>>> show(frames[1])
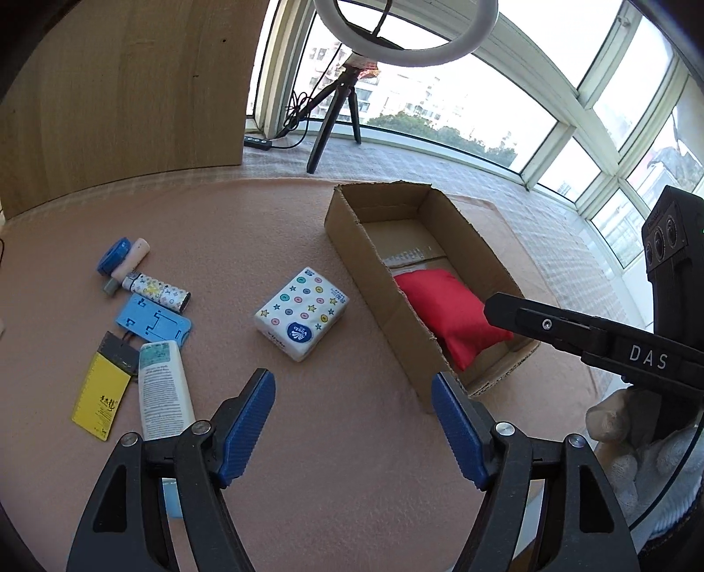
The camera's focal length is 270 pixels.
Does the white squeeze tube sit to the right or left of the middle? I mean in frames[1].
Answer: left
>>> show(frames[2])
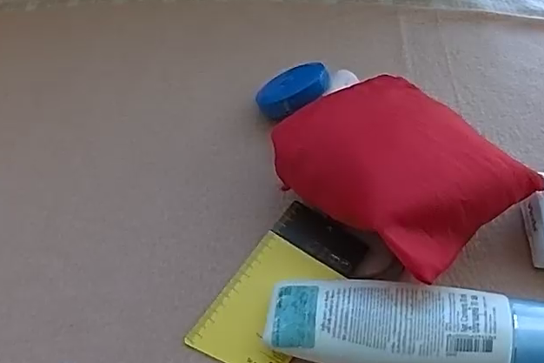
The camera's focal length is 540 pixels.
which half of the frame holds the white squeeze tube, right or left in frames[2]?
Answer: right
